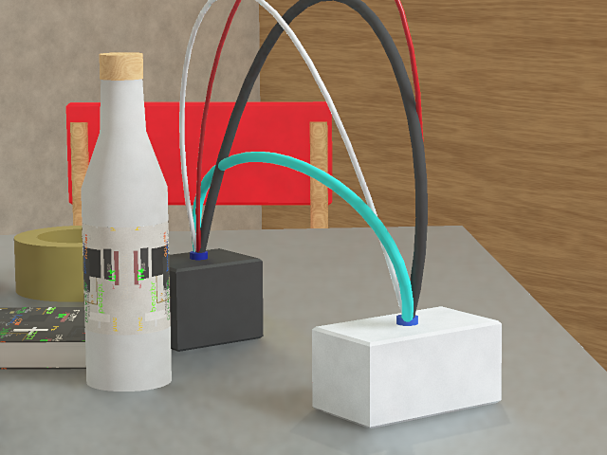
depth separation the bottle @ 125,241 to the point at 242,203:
1.7 meters.
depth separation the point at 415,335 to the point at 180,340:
0.2 meters.
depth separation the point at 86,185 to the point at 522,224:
3.5 meters.
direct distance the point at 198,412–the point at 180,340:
0.2 meters.
